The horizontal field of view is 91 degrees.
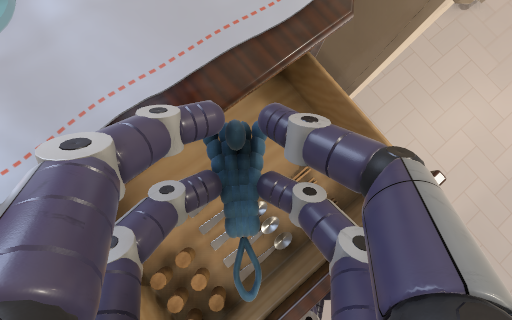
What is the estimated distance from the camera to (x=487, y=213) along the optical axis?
1.182 m

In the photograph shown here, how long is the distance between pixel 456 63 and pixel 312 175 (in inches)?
54.59

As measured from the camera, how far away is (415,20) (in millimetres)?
440

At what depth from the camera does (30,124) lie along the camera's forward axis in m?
0.267

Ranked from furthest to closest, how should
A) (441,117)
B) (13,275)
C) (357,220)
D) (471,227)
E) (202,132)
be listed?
(441,117) → (471,227) → (357,220) → (202,132) → (13,275)

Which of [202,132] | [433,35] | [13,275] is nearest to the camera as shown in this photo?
[13,275]

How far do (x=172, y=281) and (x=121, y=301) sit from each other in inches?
13.01

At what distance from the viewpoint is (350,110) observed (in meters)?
0.379

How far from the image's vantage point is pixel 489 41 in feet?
4.445

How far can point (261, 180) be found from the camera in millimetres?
207

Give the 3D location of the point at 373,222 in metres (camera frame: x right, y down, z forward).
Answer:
(0.040, 0.022, 0.087)

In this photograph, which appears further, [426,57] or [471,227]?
[426,57]

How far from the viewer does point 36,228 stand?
0.209 feet

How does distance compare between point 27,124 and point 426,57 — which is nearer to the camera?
point 27,124

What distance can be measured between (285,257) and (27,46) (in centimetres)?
44.3

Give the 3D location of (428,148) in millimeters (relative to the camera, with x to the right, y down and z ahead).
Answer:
(834, -56, 1221)

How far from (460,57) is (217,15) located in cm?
155.7

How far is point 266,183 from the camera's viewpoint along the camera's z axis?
203 mm

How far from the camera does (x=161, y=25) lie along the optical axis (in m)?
0.297

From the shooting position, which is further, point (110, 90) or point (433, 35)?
point (433, 35)

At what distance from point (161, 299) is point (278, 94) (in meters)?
0.400

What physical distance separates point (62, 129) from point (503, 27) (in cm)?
203.1

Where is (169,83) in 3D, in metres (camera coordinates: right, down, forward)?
(-0.097, -0.086, 0.283)
